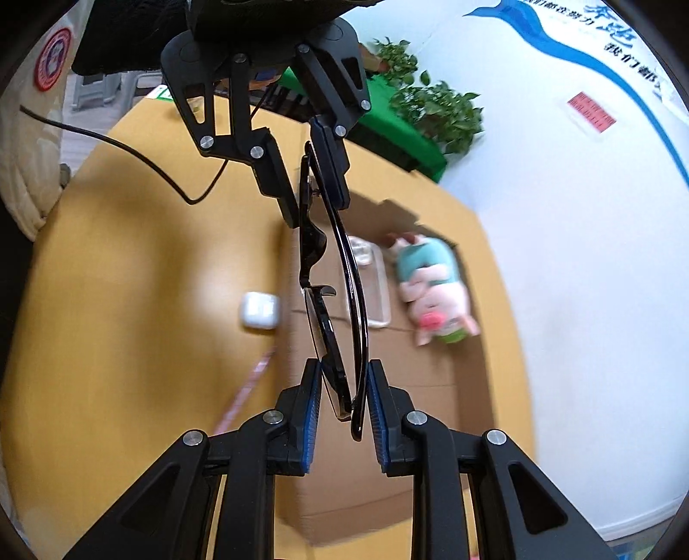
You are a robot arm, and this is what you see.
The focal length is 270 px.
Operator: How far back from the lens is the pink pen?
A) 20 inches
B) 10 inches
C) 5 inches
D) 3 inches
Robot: B
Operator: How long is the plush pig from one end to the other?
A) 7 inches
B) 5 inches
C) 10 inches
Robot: A
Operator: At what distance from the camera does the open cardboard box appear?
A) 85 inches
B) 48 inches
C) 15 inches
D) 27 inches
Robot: C
